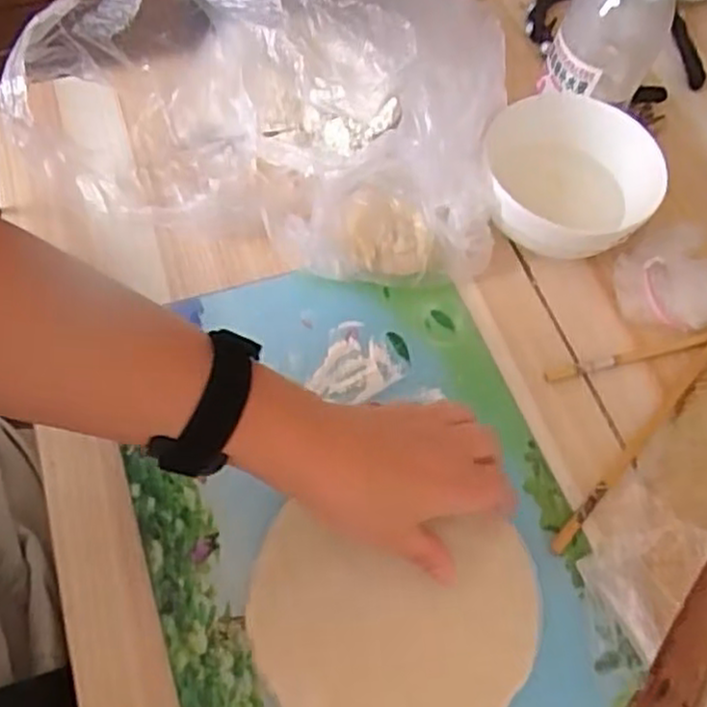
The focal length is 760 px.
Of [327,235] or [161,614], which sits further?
[327,235]

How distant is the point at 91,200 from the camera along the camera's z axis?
0.521 meters

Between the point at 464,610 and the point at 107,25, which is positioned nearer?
the point at 464,610

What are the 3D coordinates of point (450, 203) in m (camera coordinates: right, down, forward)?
(0.064, -0.100, 0.504)

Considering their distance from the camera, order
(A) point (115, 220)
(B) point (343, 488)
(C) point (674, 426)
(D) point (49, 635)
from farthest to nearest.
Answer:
(A) point (115, 220) → (C) point (674, 426) → (D) point (49, 635) → (B) point (343, 488)

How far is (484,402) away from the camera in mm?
488

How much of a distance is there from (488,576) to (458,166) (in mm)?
259

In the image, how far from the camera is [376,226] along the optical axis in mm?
512

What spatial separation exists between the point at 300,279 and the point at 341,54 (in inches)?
5.92

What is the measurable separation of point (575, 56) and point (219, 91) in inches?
10.33

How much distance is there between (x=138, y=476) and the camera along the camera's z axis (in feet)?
1.498

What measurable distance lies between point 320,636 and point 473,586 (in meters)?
0.089

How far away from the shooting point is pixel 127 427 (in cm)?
32.1

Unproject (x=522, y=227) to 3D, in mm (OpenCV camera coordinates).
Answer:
(112, -84, 510)

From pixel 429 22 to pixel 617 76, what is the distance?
14.7cm

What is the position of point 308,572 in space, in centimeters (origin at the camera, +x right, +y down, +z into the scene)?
(-2.6, 12.5, 43.9)

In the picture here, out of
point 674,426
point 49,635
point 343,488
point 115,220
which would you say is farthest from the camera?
point 115,220

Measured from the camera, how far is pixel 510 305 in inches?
21.75

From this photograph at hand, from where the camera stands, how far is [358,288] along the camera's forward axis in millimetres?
521

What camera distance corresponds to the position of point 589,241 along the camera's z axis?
50.5cm

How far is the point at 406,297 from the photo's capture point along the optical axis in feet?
1.720

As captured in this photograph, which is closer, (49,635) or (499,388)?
(49,635)

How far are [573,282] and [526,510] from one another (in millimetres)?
176
